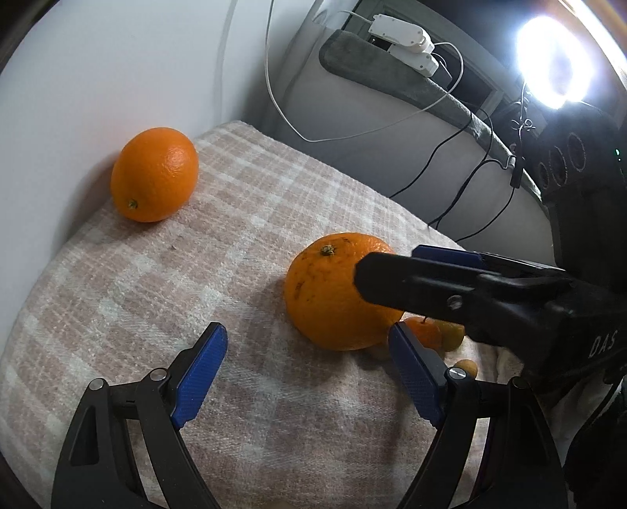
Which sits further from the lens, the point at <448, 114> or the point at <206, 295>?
point at <448, 114>
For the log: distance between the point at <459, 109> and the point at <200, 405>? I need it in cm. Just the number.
50.4
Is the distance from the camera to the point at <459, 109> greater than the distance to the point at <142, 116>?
Yep
